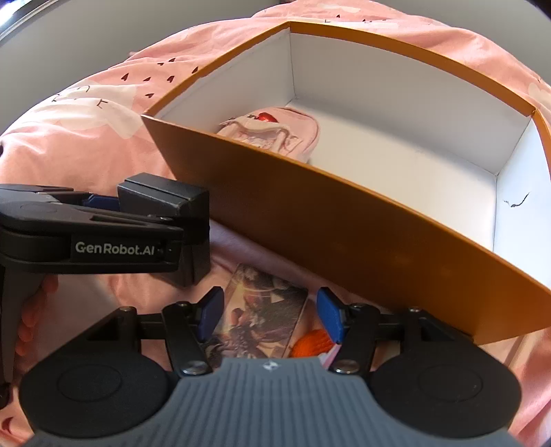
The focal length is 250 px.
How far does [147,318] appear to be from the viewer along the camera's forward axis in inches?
3.30

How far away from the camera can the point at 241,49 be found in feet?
0.621

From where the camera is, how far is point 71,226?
0.064 m

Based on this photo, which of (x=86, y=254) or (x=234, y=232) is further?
(x=234, y=232)

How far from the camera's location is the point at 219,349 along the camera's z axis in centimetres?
15.4

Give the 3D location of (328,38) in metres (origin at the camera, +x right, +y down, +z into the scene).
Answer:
(0.059, -0.204, 0.225)

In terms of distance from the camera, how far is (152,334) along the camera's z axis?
8.2 centimetres

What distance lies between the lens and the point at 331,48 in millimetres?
235

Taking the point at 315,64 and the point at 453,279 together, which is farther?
the point at 315,64

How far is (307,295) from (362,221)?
0.267 ft

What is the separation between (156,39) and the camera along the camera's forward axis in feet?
3.217

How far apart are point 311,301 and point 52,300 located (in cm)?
18.9

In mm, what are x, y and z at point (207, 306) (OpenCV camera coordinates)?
(-29, 35, 103)

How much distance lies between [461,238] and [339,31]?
0.807 ft

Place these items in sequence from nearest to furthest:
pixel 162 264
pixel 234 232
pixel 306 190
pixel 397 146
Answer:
1. pixel 162 264
2. pixel 306 190
3. pixel 234 232
4. pixel 397 146

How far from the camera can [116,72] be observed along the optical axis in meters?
0.293

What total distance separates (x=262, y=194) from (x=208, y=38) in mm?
425

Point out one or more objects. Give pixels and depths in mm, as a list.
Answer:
- picture card [262,309]: 171 mm
